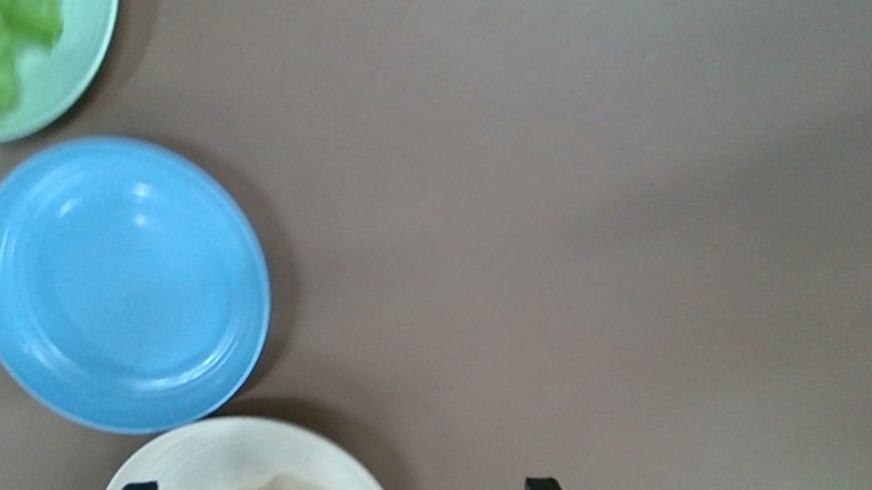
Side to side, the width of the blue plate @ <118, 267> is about 8 inches.
